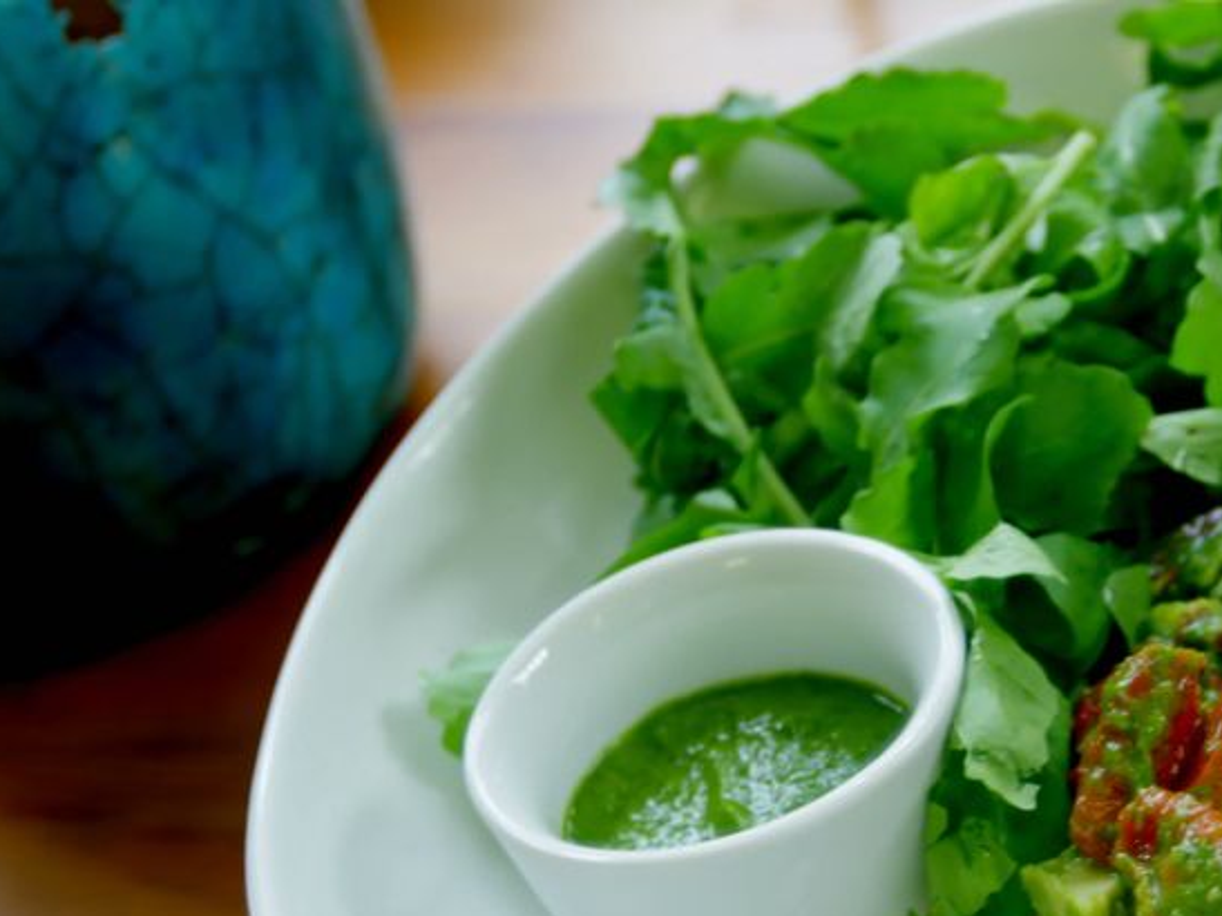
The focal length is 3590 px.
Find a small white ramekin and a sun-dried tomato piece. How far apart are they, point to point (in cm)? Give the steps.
Small white ramekin: at (780, 865), depth: about 48.3 cm
Sun-dried tomato piece: at (1135, 738), depth: about 49.8 cm
Offset across the image: about 5.1 cm
Depth offset = 49.8 - 48.3 = 1.5 cm
Total distance = sqrt(offset across the image^2 + depth offset^2) = sqrt(5.1^2 + 1.5^2) = 5.3 cm
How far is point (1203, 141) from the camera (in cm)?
59.7
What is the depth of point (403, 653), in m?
0.556
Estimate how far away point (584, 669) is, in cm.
52.2
